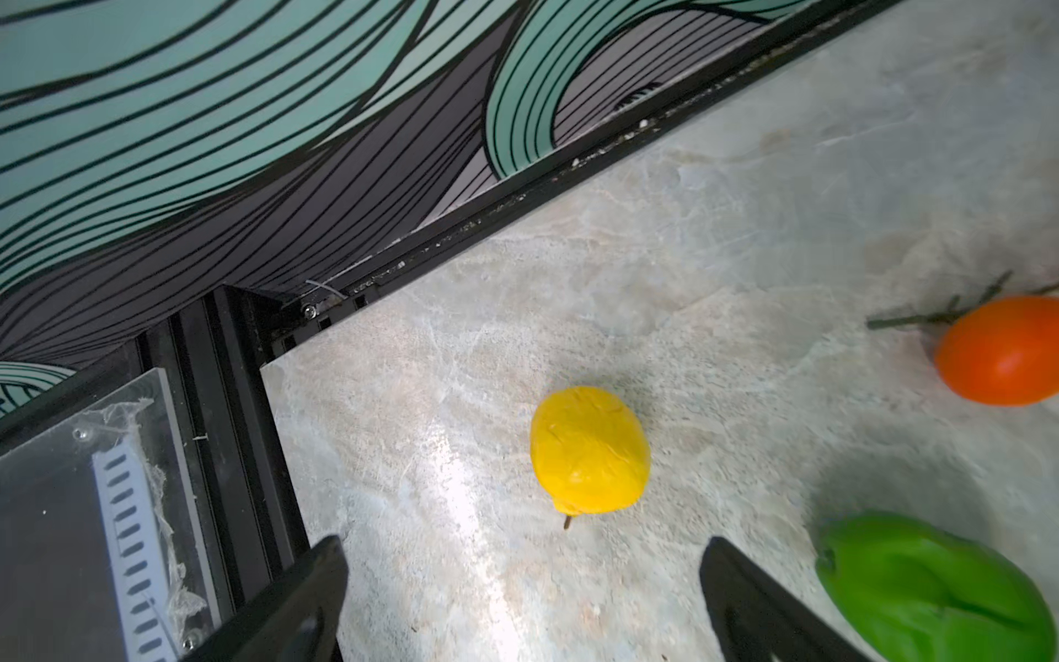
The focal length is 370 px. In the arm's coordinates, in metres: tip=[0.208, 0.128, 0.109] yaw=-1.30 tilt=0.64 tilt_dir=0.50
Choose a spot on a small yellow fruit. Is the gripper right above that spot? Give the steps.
Small yellow fruit: at (590, 453)
Spot straight below the gripper: (547, 492)
Gap right in the picture ~ 0.018 m
Gap up in the picture ~ 0.016 m
Picture right, in the arm's axes = (cos(yaw), sin(yaw)) = (cos(-1.30), sin(-1.30)) = (0.267, -0.964)
Picture up, in the arm's axes = (-sin(yaw), cos(yaw)) = (0.964, 0.267)
Move = gap right * picture right + gap up * picture up = 0.018 * (0.267, -0.964) + 0.016 * (0.964, 0.267) = (0.020, -0.013) m
Goal = tip + move = (0.208, 0.128) + (0.020, -0.013) = (0.228, 0.115) m
Length of the move = sqrt(0.020**2 + (-0.013)**2) = 0.024 m
Lined up (within 0.02 m)? 0.024 >= 0.02, so no
